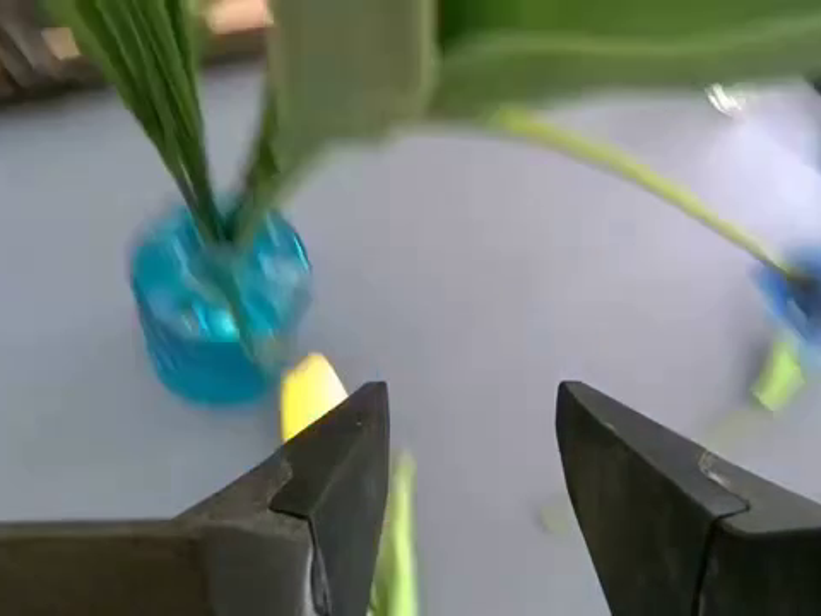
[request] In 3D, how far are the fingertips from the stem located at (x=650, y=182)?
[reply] Around 39.6 cm to the stem located at (x=650, y=182).
